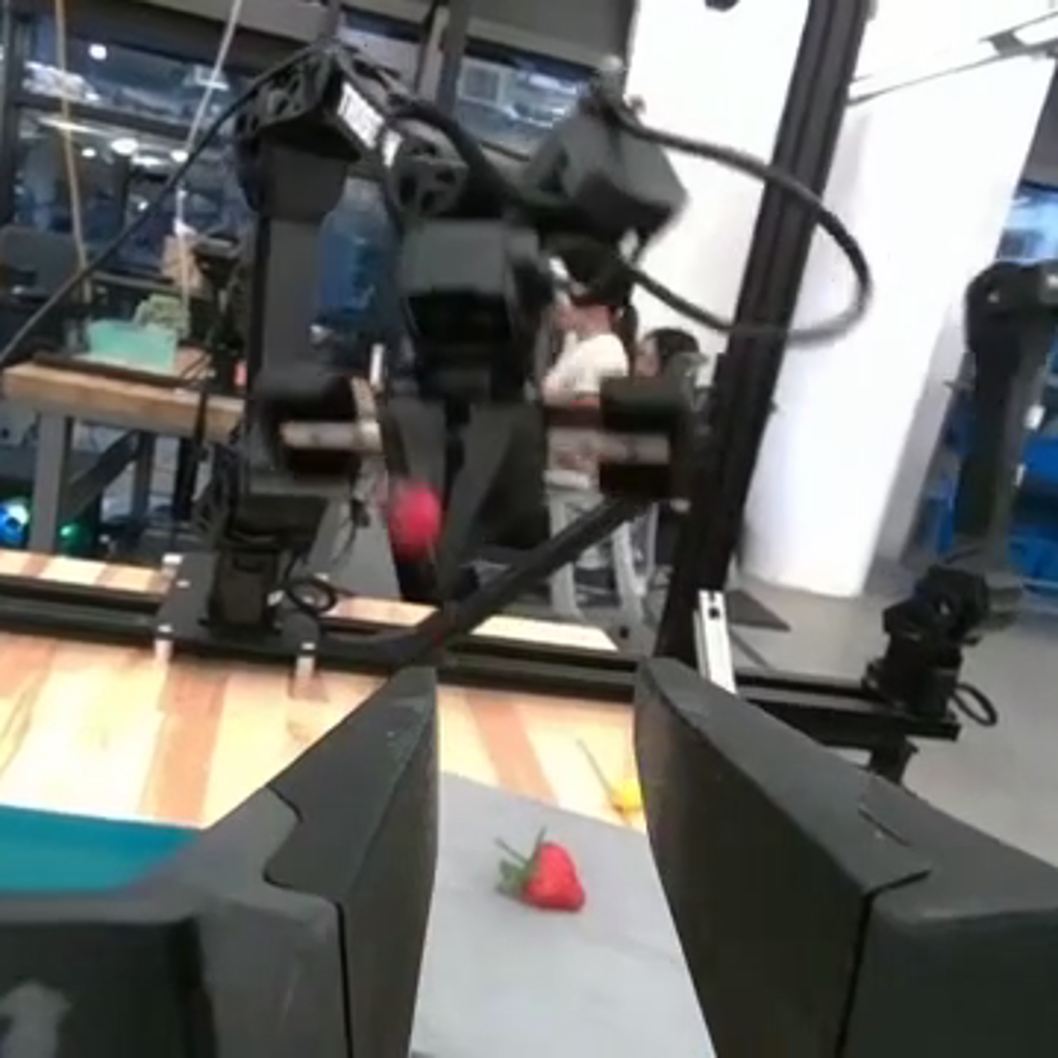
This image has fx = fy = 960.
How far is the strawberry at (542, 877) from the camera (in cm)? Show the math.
Actual span ≈ 3.8 cm
Edges: (542, 833), (542, 906)
Span in pixels = 906 - 833 = 73 px
Depth = focal length × actual span / span in pixels = 960 × 3.8 / 73 = 50.0 cm
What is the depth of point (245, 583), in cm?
73.8
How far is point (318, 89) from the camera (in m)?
0.629
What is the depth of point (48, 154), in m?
3.923
